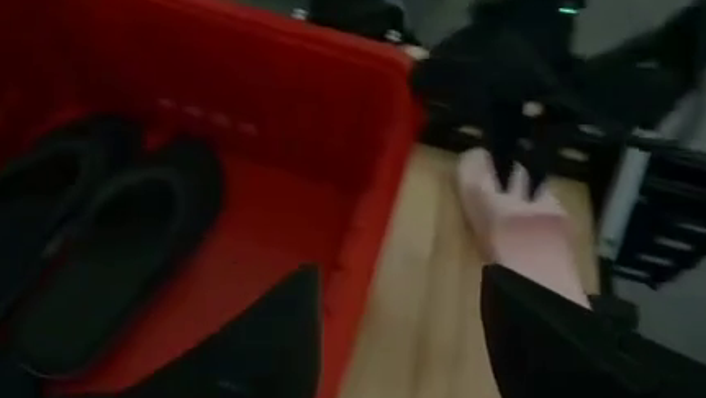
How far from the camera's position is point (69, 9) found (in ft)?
1.670

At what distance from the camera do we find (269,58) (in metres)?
0.491

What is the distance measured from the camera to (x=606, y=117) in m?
0.328

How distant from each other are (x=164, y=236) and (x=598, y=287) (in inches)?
18.71

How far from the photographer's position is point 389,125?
0.495m

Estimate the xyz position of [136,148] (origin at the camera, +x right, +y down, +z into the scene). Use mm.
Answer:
(-242, -57, 593)

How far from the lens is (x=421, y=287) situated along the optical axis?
578 mm

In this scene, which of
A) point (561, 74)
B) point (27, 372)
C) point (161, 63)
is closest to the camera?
point (561, 74)

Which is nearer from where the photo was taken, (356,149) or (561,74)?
(561,74)

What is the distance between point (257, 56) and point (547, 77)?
0.870 ft

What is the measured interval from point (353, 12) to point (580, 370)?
55.9 centimetres

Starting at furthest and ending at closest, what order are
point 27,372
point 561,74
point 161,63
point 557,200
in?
point 557,200 > point 161,63 > point 27,372 > point 561,74

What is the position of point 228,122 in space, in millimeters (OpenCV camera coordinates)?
(-135, -84, 577)

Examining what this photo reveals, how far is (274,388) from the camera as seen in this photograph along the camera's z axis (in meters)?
0.066

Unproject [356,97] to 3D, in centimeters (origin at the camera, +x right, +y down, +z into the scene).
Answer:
(0.3, -9.5, 49.7)

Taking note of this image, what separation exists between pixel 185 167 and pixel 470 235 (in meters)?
0.329

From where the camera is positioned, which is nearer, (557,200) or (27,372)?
(27,372)

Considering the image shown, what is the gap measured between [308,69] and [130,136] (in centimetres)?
23.9

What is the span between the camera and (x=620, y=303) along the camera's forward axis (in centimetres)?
58.6

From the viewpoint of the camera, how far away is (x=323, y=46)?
0.466 m

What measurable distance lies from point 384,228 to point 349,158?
0.676 ft

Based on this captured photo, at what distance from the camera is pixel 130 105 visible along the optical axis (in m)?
0.599

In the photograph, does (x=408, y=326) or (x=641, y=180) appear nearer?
(x=408, y=326)
